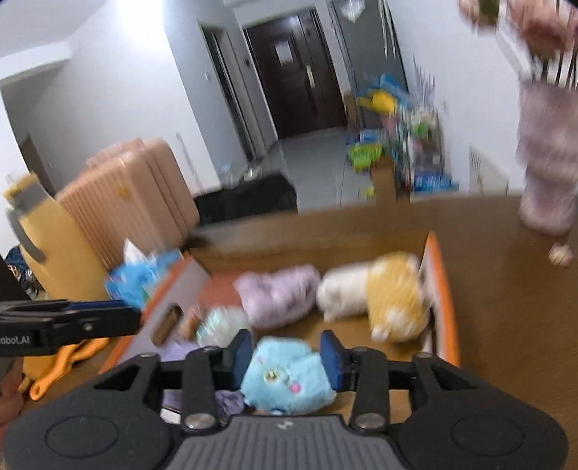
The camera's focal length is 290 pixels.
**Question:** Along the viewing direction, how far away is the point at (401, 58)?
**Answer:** Approximately 2259 mm

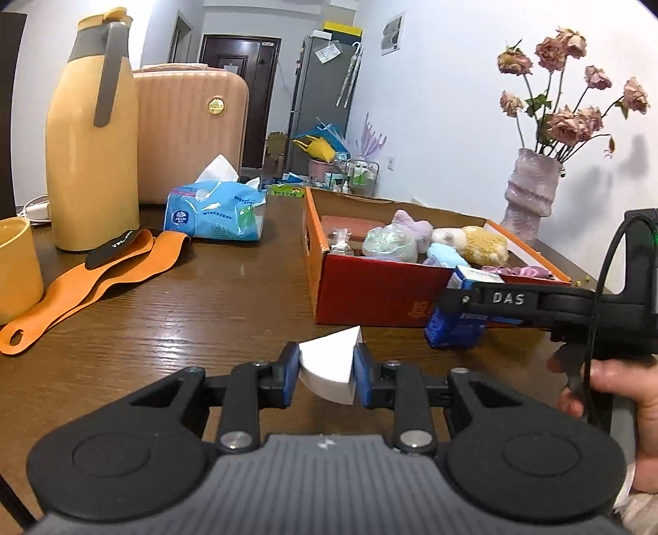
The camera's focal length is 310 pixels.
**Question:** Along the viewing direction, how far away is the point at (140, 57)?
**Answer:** Approximately 1694 mm

